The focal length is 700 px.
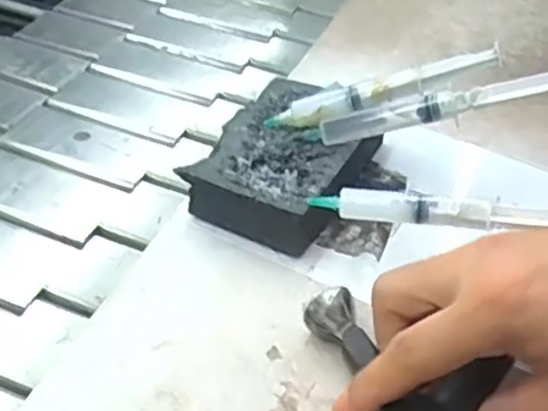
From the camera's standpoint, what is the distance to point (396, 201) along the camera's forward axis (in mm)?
373

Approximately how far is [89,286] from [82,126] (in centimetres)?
17.6

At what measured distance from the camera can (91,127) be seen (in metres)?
0.58

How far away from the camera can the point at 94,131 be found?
57.9 centimetres

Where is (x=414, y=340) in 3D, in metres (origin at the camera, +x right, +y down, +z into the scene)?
(0.057, 0.055, 0.286)

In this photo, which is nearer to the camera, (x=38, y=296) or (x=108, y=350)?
(x=108, y=350)

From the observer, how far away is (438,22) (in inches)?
24.96

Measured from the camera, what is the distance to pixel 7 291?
45.1 centimetres

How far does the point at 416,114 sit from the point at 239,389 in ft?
0.62

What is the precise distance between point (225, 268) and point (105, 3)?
0.46 meters

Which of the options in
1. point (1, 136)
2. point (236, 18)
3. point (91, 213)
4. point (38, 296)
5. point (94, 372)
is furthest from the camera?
point (236, 18)

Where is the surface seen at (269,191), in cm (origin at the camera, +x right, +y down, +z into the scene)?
(-0.2, -0.8, 40.5)

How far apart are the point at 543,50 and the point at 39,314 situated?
0.46 meters

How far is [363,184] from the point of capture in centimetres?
46.5

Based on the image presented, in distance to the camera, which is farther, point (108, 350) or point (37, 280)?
point (37, 280)

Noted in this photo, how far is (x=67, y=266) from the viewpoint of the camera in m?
0.47

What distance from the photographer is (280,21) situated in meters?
0.75

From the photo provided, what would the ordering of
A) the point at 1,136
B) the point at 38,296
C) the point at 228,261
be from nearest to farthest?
the point at 228,261 → the point at 38,296 → the point at 1,136

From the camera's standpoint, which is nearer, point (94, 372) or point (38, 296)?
point (94, 372)

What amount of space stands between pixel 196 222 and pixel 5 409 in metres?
0.15

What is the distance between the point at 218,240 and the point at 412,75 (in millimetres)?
153

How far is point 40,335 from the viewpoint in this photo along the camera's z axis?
426 mm

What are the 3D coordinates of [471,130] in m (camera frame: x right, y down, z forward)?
(0.140, -0.053, 0.496)
